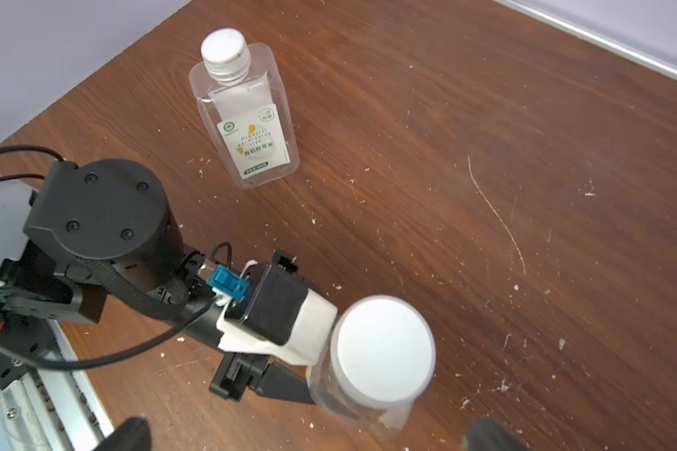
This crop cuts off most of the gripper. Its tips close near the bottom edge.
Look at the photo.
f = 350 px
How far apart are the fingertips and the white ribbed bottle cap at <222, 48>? From the fingertips, the distance to the white ribbed bottle cap at <222, 48> comes to 0.297 m.
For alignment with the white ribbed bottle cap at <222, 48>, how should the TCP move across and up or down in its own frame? Aligning the claw with the white ribbed bottle cap at <222, 48> in gripper coordinates takes 0.064 m to the left and 0.091 m up.
